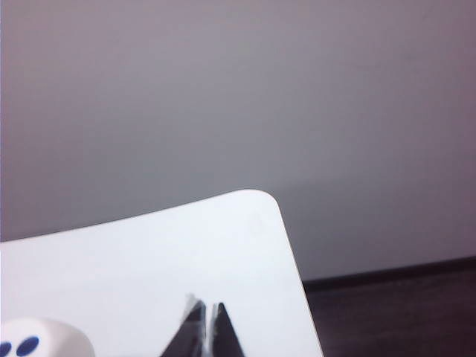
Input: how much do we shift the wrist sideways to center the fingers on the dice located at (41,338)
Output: Left 5.5 inches
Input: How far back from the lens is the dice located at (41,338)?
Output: 9.8 inches
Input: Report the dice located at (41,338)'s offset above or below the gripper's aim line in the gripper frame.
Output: Down 5.9 inches
